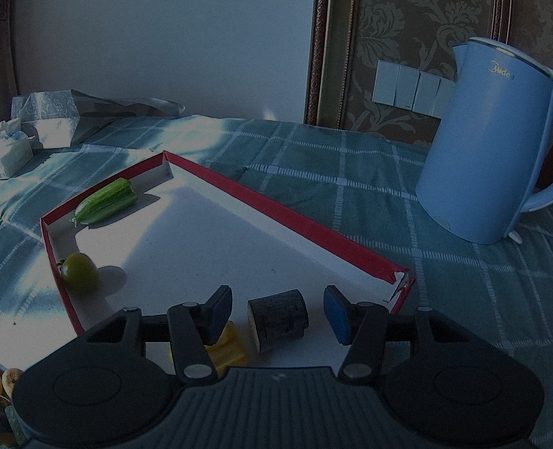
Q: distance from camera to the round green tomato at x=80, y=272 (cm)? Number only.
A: 17.9
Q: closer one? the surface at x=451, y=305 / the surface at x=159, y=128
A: surface at x=451, y=305
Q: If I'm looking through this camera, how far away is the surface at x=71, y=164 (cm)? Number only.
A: 36.8
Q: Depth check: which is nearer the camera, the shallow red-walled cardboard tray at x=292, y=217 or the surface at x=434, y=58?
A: shallow red-walled cardboard tray at x=292, y=217
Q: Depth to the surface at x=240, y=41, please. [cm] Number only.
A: 48.8
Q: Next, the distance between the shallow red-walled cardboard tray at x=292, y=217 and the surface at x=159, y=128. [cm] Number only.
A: 37.1
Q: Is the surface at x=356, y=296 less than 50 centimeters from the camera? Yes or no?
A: yes
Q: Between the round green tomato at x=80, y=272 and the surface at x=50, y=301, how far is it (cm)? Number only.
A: 6.2
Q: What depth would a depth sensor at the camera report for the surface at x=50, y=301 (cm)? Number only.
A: 18.4
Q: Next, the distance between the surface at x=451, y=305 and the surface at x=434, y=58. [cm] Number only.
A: 46.7
